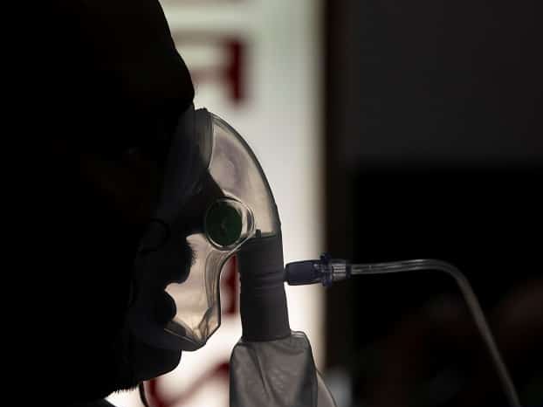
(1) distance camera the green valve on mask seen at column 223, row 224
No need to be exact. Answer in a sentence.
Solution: The estimated depth of the green valve on mask seen at column 223, row 224 from the camera is 801 millimetres.
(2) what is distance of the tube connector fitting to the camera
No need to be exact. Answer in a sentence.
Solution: The tube connector fitting appears at a camera distance of 824 millimetres.
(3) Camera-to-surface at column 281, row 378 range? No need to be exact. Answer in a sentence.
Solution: In camera coordinates, the surface at column 281, row 378 has a depth of 810 millimetres.
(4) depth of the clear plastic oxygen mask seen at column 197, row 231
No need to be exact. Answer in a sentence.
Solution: The clear plastic oxygen mask seen at column 197, row 231 has a depth from the camera of 800 millimetres.
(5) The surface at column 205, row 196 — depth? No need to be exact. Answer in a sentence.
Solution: The surface at column 205, row 196 appears at a camera distance of 801 millimetres.
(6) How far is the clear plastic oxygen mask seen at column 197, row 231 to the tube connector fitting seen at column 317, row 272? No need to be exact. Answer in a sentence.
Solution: The real-world distance between the clear plastic oxygen mask seen at column 197, row 231 and the tube connector fitting seen at column 317, row 272 is approximately 74 millimetres.
